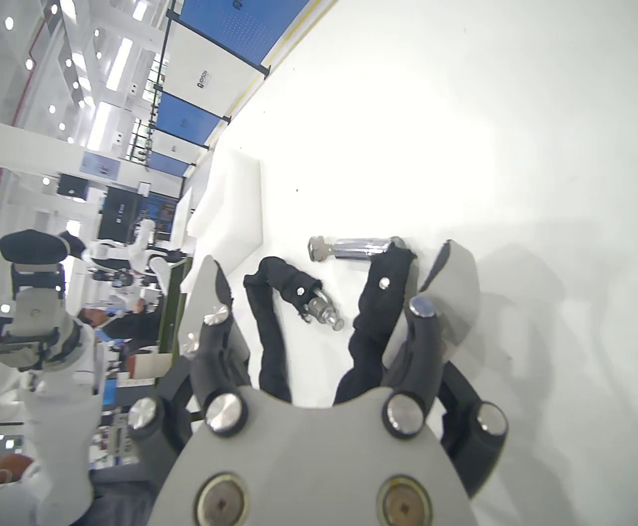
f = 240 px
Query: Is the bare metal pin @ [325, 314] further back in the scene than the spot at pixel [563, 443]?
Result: yes
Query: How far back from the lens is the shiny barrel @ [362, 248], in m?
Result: 0.168 metres
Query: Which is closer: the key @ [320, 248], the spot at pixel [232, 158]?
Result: the key @ [320, 248]
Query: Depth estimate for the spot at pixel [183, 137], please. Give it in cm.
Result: 421.3 centimetres
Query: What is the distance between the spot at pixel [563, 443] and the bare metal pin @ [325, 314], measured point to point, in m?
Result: 0.142 metres
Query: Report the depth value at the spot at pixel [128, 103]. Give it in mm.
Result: 5077 millimetres
